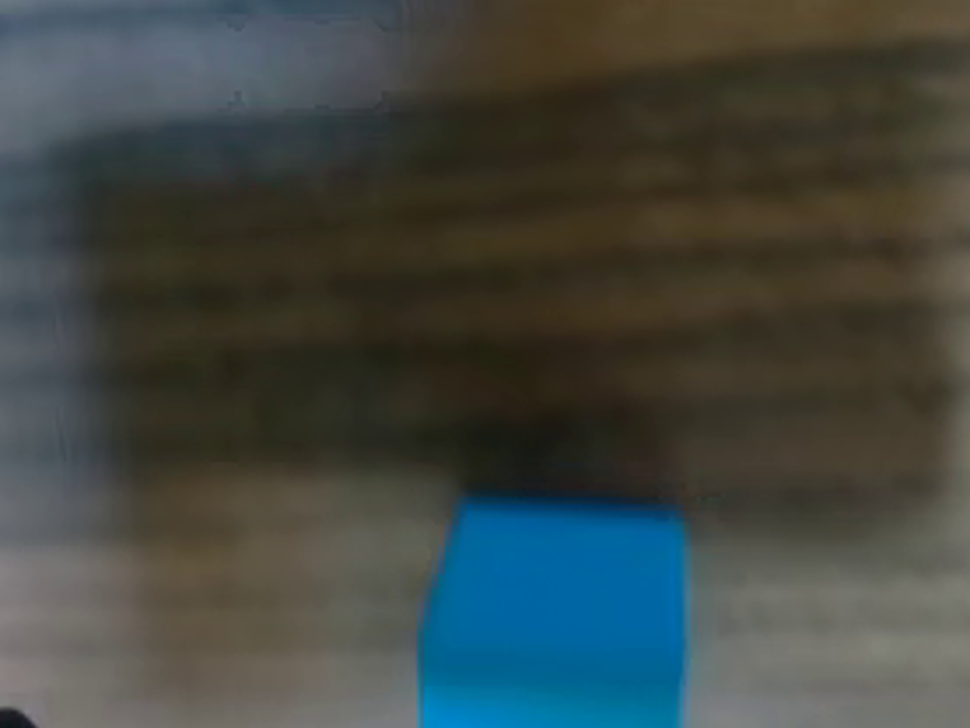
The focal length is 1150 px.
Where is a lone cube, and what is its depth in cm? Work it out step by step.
Pixel: (555, 677)
Edge pixels: (417, 669), (682, 680)
Size in the image = sqrt((682 - 417)**2 + (680 - 669)**2) = 265 px
True size ~ 2.5 cm
Distance from the camera = focal length * true size / size in the image = 1150 * 2.5 / 265 = 10.8 cm
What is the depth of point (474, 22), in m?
0.11
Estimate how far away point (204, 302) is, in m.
0.12
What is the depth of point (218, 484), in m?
0.13
